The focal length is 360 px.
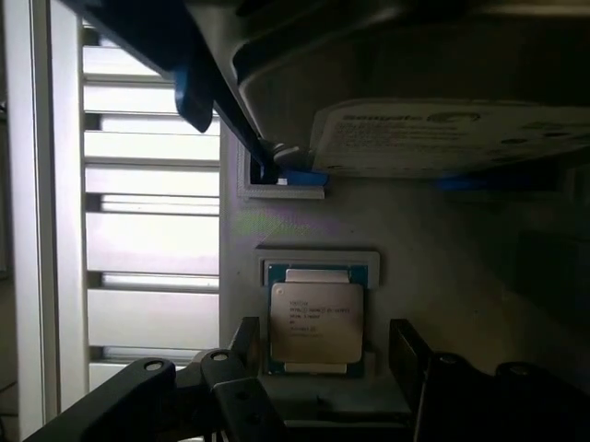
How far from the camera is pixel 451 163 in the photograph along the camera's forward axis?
4.44 inches

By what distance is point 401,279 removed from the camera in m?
0.175

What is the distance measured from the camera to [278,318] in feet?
0.538

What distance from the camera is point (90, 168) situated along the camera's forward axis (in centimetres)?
18.0

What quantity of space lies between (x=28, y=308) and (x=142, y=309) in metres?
0.058

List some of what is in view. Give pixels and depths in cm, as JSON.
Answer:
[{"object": "hard drive", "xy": [442, 137], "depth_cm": 7.5}, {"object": "cpu", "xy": [316, 322], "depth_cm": 16.4}]

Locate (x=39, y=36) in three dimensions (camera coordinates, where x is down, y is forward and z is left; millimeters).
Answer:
(-93, 176, 125)

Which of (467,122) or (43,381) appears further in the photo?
(43,381)

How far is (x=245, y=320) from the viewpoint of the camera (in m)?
0.145

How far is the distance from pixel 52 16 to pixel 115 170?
8.0cm

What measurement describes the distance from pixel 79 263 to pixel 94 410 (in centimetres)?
12.9

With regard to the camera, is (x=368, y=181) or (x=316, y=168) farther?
(x=368, y=181)

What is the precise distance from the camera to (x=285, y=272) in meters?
0.166

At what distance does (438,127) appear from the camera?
6.7 centimetres

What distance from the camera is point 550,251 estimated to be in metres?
0.152

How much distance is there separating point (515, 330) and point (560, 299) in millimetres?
36

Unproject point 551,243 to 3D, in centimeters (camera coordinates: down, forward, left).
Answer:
(0.8, 15.2, -10.9)

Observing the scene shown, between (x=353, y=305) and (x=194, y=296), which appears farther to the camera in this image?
(x=194, y=296)
